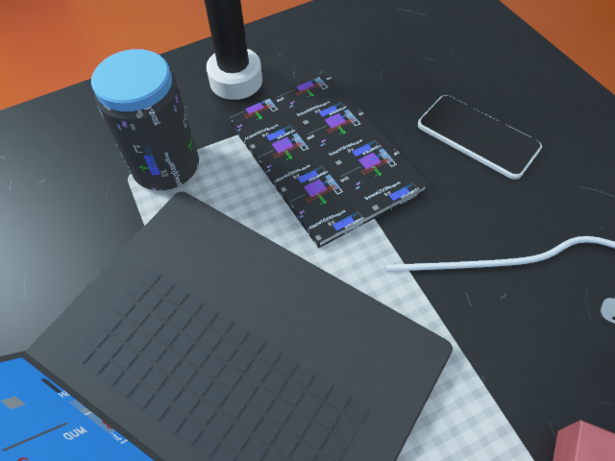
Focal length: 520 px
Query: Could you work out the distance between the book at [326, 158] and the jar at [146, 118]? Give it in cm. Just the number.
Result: 21.2
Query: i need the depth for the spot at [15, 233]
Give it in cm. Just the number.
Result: 58.3
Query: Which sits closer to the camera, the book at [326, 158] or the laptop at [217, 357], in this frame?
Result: laptop
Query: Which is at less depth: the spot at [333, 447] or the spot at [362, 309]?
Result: spot at [333, 447]
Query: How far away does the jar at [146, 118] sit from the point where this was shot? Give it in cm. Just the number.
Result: 50.5
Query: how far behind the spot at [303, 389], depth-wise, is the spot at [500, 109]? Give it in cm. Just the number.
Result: 19.8
